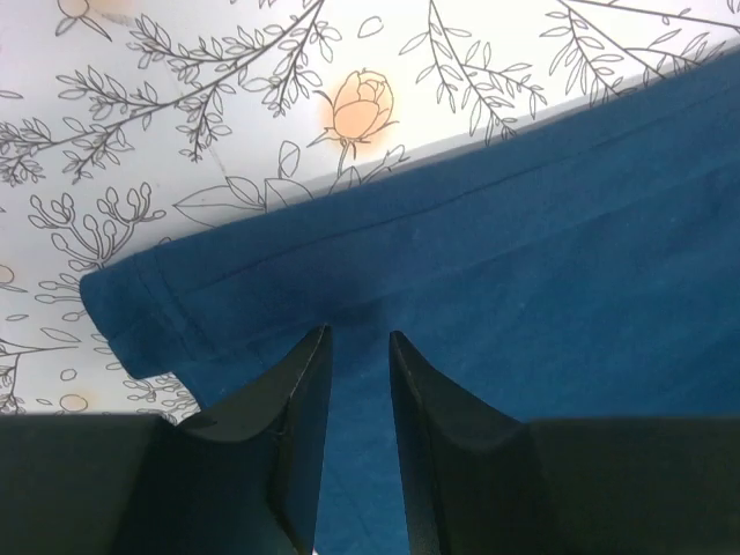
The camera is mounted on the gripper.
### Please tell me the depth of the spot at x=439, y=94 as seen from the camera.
4.9 in.

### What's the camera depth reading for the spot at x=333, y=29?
4.5 in.

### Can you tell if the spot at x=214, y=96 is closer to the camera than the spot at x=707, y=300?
Yes.

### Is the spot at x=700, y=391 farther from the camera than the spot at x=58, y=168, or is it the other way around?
The spot at x=700, y=391.

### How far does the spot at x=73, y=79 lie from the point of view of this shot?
4.3 in.

